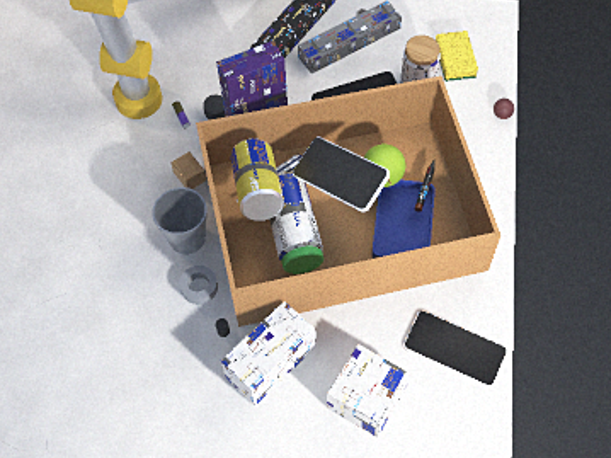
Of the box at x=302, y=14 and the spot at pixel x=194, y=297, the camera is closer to the spot at pixel x=194, y=297.
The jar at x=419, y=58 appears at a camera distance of 1.52 meters.
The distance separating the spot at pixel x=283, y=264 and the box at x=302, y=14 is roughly 0.50 meters.
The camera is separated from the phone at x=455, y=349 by 1.38 meters.
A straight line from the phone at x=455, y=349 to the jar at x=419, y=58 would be 0.49 meters long.
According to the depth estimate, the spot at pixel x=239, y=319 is 1.39 meters from the camera.
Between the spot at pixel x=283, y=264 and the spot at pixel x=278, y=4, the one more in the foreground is the spot at pixel x=283, y=264.
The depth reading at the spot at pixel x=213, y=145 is 1.50 meters.
